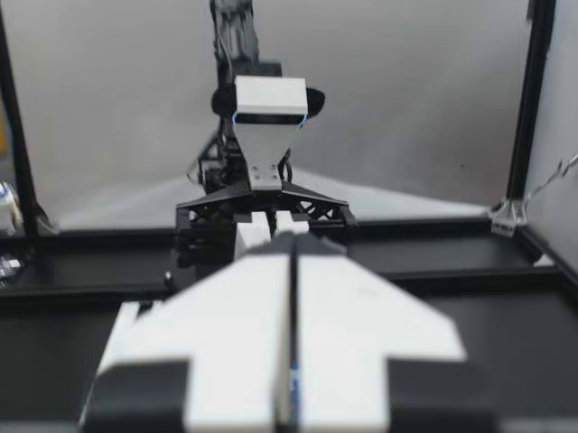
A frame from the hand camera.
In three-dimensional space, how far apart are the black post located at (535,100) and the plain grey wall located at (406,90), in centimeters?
The distance is about 19.2 centimeters.

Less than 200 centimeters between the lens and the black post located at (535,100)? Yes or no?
yes

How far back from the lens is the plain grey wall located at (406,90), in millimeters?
Looks like 894 millimeters.

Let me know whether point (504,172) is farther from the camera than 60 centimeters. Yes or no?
yes

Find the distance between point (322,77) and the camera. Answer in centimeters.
It's 87.9 centimeters away.

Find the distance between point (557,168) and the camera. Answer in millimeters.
819 millimeters, roughly.

